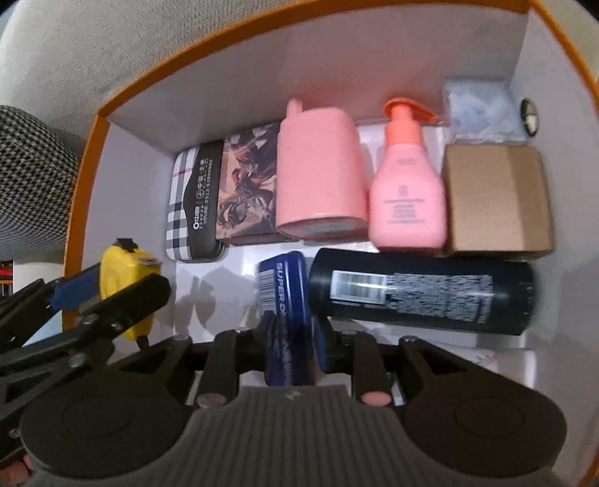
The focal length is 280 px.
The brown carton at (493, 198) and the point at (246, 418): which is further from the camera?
In this photo, of the brown carton at (493, 198) and the point at (246, 418), the more distant one is the brown carton at (493, 198).
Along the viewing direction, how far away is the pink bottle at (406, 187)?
The distance between the lens and the pink bottle at (406, 187) is 13.0 cm.
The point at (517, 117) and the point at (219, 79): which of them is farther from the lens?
Comparing the point at (219, 79) and the point at (517, 117), the more distant object is the point at (219, 79).
